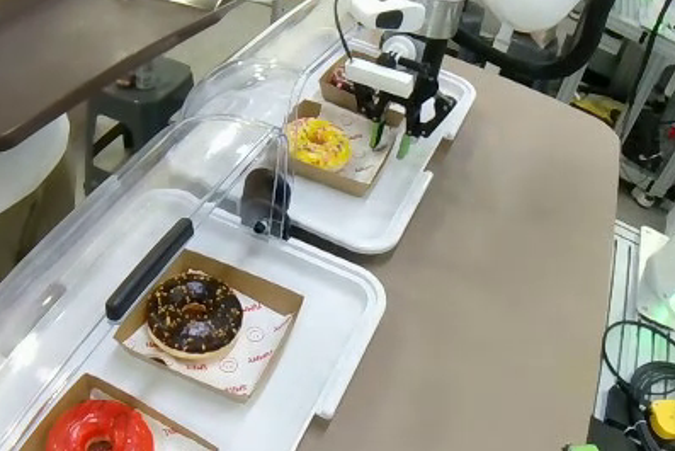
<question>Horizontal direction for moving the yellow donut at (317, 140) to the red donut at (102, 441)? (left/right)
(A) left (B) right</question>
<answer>A</answer>
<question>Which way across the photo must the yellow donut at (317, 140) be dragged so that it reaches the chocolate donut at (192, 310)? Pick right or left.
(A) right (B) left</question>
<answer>B</answer>
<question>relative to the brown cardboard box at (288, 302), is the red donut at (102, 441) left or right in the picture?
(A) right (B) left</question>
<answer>B</answer>
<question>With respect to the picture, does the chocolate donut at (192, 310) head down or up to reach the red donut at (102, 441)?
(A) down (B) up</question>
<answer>A</answer>
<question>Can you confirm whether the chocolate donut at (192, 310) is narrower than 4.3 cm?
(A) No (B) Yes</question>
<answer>A</answer>
